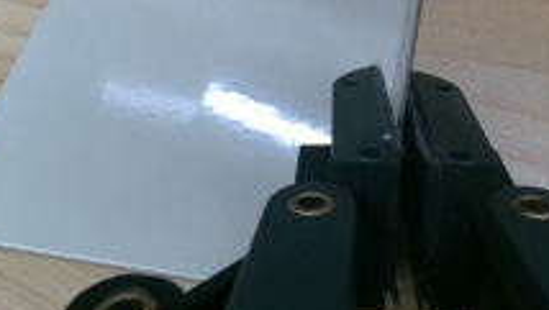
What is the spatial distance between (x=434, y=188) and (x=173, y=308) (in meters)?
0.03

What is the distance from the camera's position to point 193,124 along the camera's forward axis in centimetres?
12.1

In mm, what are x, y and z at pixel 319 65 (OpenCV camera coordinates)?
(10, -20, 123)

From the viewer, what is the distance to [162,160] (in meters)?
0.12

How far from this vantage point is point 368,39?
0.12 meters

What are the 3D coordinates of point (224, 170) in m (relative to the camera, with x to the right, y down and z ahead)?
(-0.010, 0.003, 0.115)

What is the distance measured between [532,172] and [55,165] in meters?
0.10

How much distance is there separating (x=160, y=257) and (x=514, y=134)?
0.244 feet

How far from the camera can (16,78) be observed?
0.433 ft

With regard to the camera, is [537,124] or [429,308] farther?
[537,124]

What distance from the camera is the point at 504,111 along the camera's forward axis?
0.11 meters

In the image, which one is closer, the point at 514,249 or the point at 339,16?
the point at 514,249

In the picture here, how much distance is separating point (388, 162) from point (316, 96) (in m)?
0.05

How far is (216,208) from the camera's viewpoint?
11.2 cm

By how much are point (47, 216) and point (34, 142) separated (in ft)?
0.06

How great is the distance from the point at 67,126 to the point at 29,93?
14 mm

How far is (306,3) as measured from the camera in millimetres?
131

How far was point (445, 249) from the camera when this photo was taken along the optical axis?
0.07 metres

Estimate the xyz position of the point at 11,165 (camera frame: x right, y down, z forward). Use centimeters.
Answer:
(-5.3, 0.2, 12.2)

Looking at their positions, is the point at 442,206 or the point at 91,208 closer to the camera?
the point at 442,206

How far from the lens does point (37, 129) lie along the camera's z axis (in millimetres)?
125
